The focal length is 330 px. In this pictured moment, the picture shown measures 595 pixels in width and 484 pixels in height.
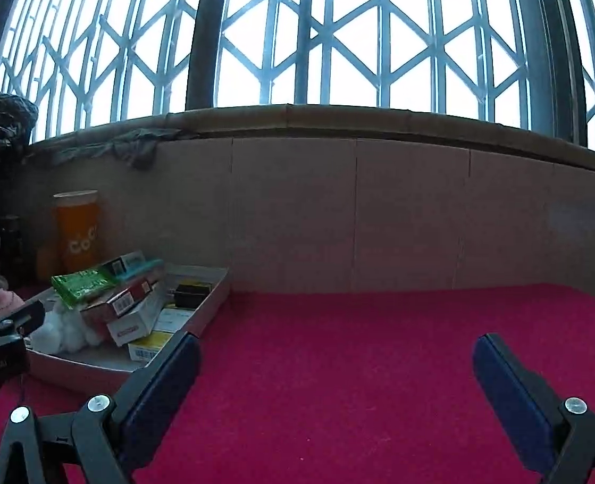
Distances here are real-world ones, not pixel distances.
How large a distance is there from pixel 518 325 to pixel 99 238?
70.4 centimetres

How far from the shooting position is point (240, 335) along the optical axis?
0.385 metres

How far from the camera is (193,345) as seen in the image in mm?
102

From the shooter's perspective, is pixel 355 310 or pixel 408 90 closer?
pixel 355 310

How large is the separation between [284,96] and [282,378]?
597 millimetres

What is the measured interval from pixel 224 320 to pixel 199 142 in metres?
0.281

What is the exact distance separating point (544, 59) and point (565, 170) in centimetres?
39.2

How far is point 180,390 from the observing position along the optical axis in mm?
90

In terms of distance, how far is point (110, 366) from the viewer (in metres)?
0.289

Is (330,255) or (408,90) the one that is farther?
(408,90)

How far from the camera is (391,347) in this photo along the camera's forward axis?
349 millimetres

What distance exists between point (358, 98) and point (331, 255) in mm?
399

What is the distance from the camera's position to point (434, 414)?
9.00 inches

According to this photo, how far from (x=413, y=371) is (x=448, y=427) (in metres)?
0.088

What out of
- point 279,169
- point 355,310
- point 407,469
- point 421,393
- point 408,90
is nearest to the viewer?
point 407,469

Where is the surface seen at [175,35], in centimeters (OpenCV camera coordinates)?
(-32.6, -51.8, 67.3)

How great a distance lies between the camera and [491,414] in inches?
8.38

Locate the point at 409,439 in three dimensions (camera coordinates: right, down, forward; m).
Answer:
(0.080, 0.150, 0.205)

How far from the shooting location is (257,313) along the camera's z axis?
45.2 cm

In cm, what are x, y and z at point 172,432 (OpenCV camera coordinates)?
(-10.4, 14.8, 21.5)

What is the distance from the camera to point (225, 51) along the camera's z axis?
0.671 metres

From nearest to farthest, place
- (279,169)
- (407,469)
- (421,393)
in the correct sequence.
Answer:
(407,469), (421,393), (279,169)
